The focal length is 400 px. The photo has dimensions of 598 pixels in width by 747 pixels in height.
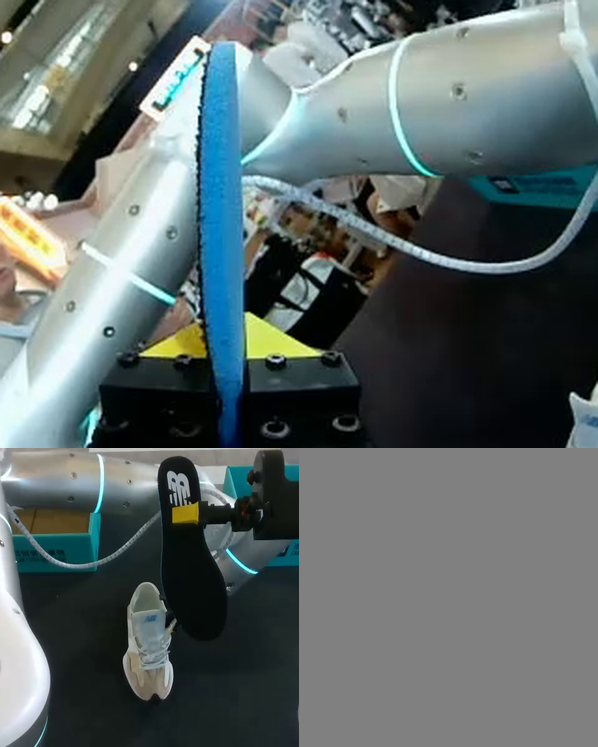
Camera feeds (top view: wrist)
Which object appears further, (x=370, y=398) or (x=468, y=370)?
(x=370, y=398)

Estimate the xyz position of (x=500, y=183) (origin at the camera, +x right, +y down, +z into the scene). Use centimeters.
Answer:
(37.5, -6.2, 66.2)

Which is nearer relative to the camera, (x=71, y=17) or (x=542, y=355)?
(x=542, y=355)

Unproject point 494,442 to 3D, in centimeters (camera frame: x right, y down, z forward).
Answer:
(28.2, 30.9, 43.8)

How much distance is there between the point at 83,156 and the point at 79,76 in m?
1.539

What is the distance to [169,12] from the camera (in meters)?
5.790

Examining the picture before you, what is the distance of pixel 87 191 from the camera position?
21.280ft

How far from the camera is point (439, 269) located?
80.6 cm

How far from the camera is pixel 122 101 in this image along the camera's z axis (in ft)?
20.566

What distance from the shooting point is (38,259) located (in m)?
4.144

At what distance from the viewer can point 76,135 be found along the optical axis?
642.1 centimetres

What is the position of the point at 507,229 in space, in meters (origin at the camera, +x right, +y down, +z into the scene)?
(0.404, 0.021, 0.685)

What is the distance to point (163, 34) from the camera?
605.0 cm

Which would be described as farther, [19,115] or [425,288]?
[19,115]

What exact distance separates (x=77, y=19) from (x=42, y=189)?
3.302 meters

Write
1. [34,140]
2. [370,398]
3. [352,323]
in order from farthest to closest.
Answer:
[34,140], [352,323], [370,398]

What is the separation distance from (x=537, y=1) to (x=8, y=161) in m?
7.637

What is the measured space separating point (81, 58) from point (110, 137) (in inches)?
61.51

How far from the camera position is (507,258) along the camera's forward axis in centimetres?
64.4

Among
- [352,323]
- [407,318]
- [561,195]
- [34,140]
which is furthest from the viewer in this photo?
[34,140]

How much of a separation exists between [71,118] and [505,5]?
6822mm

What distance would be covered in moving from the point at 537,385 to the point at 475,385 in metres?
0.116

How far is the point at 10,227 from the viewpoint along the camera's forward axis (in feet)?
13.531
